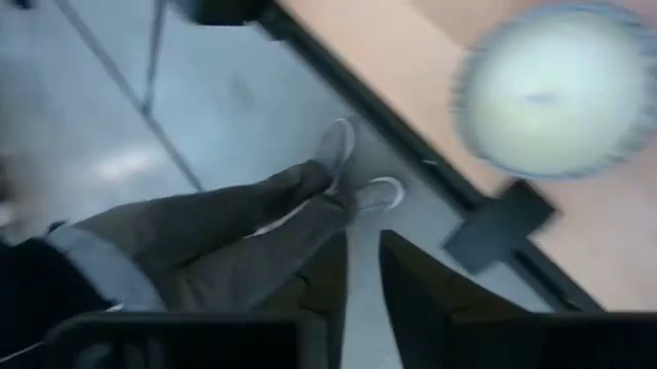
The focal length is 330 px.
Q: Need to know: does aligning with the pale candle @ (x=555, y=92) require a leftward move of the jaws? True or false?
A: False.
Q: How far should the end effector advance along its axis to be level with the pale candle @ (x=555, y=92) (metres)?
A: 0.020 metres from the fingertips.
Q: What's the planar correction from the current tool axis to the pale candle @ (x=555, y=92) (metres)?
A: It's 0.066 metres to the right and 0.046 metres up in the gripper's frame.
